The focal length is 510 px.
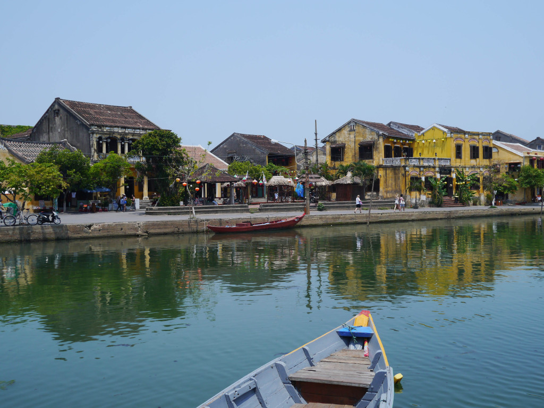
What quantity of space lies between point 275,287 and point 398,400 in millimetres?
8980

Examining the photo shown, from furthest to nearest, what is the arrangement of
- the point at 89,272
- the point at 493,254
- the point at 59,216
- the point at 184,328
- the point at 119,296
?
the point at 59,216 > the point at 493,254 > the point at 89,272 > the point at 119,296 > the point at 184,328

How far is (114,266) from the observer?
2098cm

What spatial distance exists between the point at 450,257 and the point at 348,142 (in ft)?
98.6

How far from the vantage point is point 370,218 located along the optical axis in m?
37.6

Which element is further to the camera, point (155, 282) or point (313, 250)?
point (313, 250)

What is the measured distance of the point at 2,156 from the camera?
37656mm

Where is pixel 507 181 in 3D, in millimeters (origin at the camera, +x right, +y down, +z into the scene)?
(23528, -2255, 50531)

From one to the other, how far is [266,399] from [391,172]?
4286 cm

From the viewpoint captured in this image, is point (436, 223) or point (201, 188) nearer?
point (436, 223)

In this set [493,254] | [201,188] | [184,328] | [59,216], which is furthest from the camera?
[201,188]

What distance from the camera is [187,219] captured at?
106 ft

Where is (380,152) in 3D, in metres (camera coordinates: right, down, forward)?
(10.42, -4.99, 48.75)

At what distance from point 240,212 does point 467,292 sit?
24475 millimetres

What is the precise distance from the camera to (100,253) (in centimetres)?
2486

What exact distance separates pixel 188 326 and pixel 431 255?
14381 mm

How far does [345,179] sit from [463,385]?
125 ft

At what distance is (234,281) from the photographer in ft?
59.1

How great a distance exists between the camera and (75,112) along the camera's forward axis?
4397 centimetres

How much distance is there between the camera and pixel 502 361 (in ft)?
31.2

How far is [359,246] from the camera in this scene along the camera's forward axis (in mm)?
26469

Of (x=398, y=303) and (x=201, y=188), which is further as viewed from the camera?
(x=201, y=188)

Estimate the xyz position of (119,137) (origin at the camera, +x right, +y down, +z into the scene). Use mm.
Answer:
(-13526, -5878, 44969)
